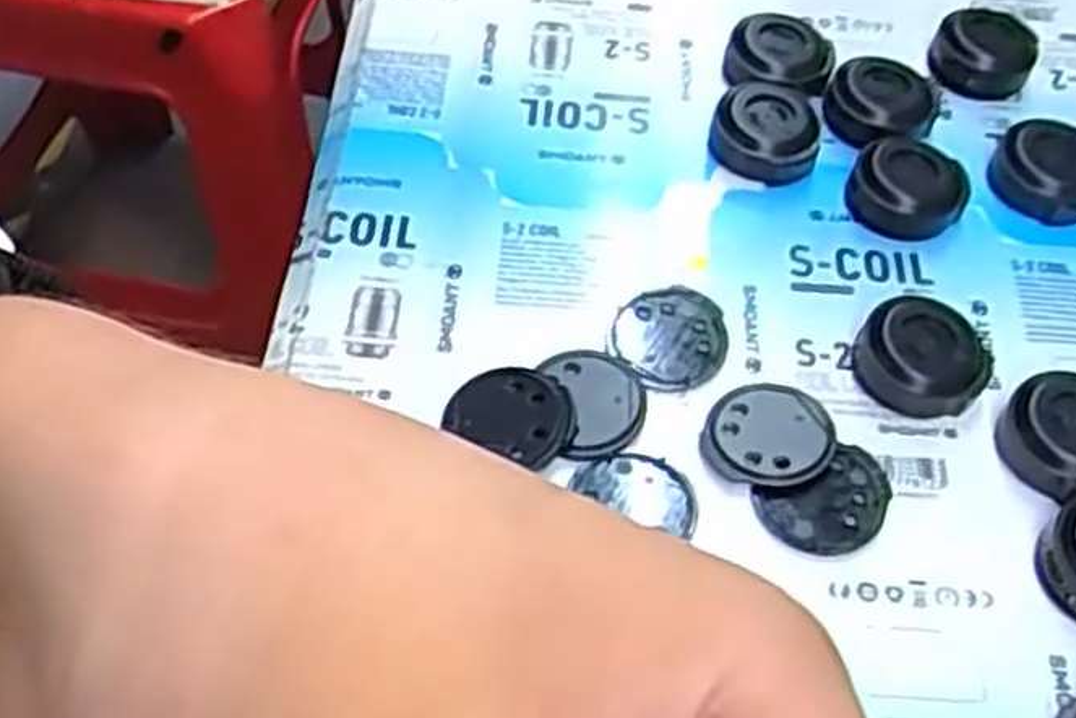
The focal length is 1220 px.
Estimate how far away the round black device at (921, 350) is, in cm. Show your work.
Opposite edges: (850, 358), (993, 358)
Real size ≈ 3.5 cm
Size in the image = 993 - 850 = 143 px
Distance from the camera = focal length · real size / size in the image = 1220 · 3.5 / 143 = 29.9 cm
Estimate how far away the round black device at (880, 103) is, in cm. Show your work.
Opposite edges: (822, 103), (937, 103)
Real size ≈ 3.3 cm
Size in the image = 937 - 822 = 115 px
Distance from the camera = focal length · real size / size in the image = 1220 · 3.3 / 115 = 35.0 cm
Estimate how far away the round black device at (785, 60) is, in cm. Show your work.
Opposite edges: (723, 55), (834, 55)
Real size ≈ 3.3 cm
Size in the image = 834 - 723 = 111 px
Distance from the camera = focal length · real size / size in the image = 1220 · 3.3 / 111 = 36.3 cm
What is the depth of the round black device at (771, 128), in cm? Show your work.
Opposite edges: (708, 135), (820, 135)
Real size ≈ 3.1 cm
Size in the image = 820 - 708 = 112 px
Distance from the camera = focal length · real size / size in the image = 1220 · 3.1 / 112 = 33.8 cm
